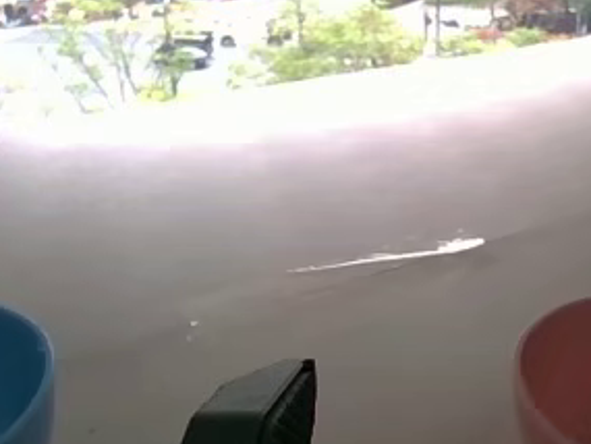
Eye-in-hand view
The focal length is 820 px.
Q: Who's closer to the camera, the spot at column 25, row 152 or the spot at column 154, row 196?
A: spot at column 154, row 196
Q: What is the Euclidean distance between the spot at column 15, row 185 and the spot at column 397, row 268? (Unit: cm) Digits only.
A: 29.7
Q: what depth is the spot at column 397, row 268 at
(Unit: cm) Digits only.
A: 43.3
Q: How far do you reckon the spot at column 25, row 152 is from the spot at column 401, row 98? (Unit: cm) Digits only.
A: 31.4
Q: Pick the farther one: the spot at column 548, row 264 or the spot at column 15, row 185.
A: spot at column 15, row 185
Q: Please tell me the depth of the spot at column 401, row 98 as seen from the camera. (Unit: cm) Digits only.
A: 74.2
